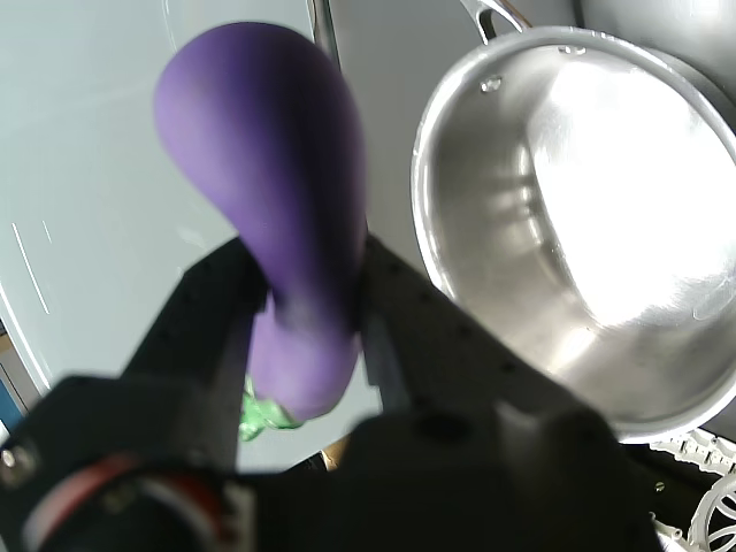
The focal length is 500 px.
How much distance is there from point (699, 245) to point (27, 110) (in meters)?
0.50

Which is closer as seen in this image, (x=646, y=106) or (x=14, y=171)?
(x=646, y=106)

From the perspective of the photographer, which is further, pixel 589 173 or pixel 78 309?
pixel 78 309

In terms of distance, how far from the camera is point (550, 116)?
0.28 meters

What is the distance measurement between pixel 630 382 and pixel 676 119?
0.16m

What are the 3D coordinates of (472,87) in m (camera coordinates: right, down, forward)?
(0.061, -0.101, 0.241)

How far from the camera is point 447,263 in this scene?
1.006ft

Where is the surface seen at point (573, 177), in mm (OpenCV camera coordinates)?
(140, -66, 291)

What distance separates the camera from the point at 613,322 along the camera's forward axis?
0.30m

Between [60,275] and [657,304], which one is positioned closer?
[657,304]

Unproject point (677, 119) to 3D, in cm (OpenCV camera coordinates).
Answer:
(18.3, -9.1, 21.8)

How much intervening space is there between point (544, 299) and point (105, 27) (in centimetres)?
40.6

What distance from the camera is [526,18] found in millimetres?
275

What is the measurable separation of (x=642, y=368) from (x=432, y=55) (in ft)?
0.93

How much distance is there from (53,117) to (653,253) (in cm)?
46.0

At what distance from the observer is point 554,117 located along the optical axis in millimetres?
277

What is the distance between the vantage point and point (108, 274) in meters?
0.40

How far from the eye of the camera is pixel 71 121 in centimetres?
33.9

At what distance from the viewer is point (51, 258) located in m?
0.37

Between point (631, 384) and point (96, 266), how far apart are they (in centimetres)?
42.8

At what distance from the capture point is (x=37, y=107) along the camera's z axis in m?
0.32
